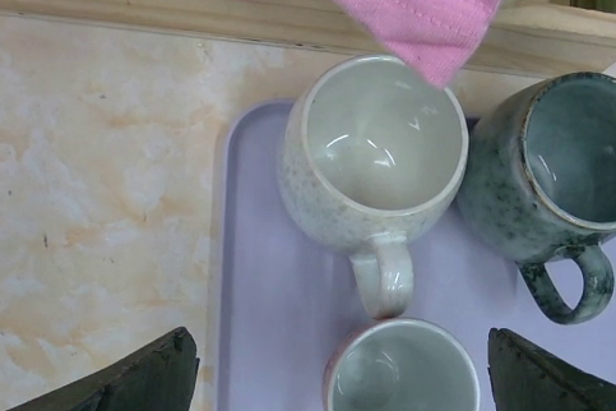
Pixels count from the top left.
Question: Relative to where the hand is now, is the pale speckled cup at pixel (x=376, y=139) left or right?
Answer: I'd say right.

Question: Is the gripper more to the left than the small pink-sided cup at pixel (x=402, y=388) is? True or false?
Answer: true

Question: My fingers vs the lavender tray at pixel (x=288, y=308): how far apart, left to right?
Answer: I'd say 32 mm left.

Question: How far does the TCP still need to travel forward to reach the level of the pale speckled cup at pixel (x=376, y=139)?
Answer: 174 mm or so.

